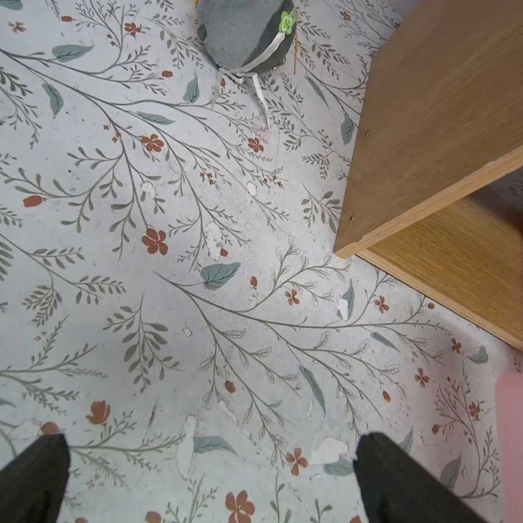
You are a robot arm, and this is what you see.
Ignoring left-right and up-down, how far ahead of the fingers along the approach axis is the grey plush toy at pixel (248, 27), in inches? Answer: 8.8 in
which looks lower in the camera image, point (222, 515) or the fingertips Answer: point (222, 515)
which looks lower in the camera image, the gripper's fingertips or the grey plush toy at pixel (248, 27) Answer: the gripper's fingertips
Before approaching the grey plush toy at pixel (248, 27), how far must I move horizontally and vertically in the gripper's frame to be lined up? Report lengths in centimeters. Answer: 2.0 cm to the right and 13.0 cm up
